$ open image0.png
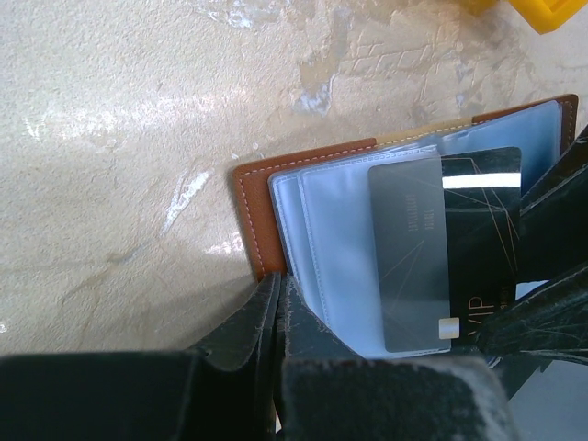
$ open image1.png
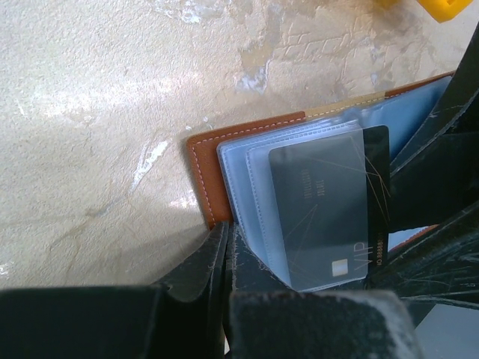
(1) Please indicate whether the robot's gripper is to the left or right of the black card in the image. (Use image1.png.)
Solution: left
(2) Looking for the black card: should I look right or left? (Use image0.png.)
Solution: right
